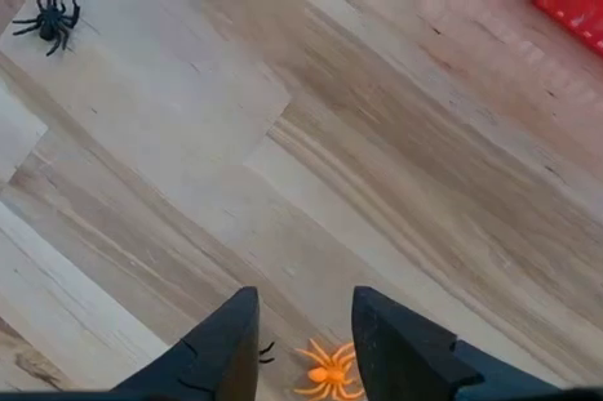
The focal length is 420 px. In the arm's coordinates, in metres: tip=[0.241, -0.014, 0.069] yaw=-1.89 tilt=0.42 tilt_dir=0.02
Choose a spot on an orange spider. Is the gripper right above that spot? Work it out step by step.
Orange spider: at (328, 371)
Spot straight below the gripper: (321, 281)
Offset right in the image ≈ 0.003 m
Offset up in the image ≈ -0.041 m
Image right, in the arm's axes = (cos(yaw), sin(yaw)) = (cos(-1.89), sin(-1.89)) = (-0.314, -0.949)
Image up, in the arm's axes = (-sin(yaw), cos(yaw)) = (0.949, -0.314)
Move = offset right × image right + offset up × image up = 0.003 × (-0.314, -0.949) + (-0.041) × (0.949, -0.314) = (-0.040, 0.010) m
New position = tip + move = (0.241, -0.014) + (-0.040, 0.010) = (0.201, -0.004) m
Distance to move = √((-0.040)² + 0.010²) = 0.041 m
Lined up (within 0.02 m)? 0.041 ≥ 0.02, so no
